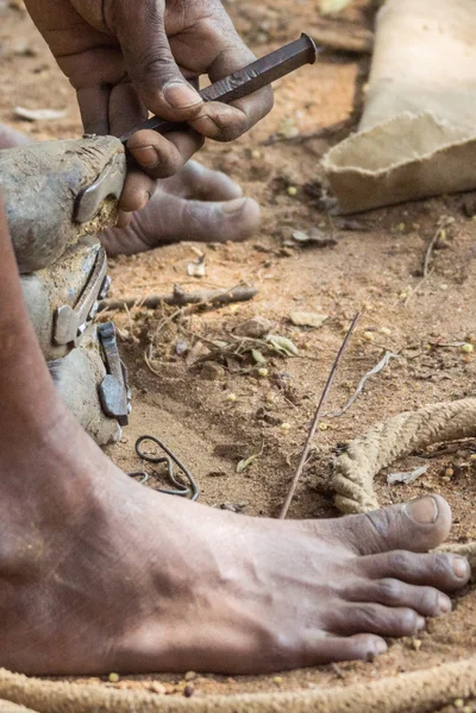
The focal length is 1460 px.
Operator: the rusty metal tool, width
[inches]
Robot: 0.6 inches
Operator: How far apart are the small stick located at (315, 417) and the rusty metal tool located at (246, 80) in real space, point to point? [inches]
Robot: 8.8 inches
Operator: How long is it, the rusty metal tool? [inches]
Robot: 5.3 inches
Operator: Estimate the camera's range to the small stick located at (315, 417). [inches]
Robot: 33.2 inches
